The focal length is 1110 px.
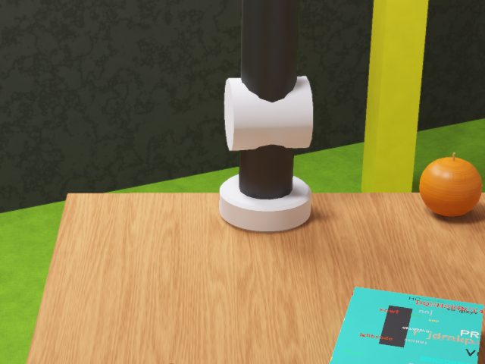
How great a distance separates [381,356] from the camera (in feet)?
3.415

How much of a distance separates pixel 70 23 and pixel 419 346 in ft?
8.186

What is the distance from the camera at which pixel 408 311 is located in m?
1.116

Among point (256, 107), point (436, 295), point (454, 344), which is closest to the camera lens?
point (454, 344)

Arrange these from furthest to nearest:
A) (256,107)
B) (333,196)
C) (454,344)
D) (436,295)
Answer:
(333,196), (256,107), (436,295), (454,344)

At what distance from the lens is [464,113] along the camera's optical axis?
426.9cm

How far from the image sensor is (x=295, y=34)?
1274 mm

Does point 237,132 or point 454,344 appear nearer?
point 454,344

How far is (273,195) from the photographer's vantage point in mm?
1343

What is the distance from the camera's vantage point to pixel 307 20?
376.9cm

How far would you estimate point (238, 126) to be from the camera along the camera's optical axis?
128.8cm

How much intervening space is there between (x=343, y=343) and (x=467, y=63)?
326.9cm

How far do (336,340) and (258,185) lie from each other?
0.899 feet

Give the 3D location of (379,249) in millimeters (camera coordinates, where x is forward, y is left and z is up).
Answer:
(1305, -161, -80)

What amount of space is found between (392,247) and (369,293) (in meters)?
0.175

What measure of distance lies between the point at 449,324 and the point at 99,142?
2.576 metres

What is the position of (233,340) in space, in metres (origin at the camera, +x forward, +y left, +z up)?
(1.120, 0.010, -0.160)

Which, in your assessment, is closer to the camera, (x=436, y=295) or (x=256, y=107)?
(x=436, y=295)

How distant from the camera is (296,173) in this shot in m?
3.819

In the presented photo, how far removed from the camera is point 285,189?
4.427 ft

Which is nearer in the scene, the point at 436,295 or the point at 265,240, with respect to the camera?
the point at 436,295

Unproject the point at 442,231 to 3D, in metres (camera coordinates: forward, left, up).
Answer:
(1.351, -0.243, -0.060)

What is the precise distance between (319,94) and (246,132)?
8.667ft
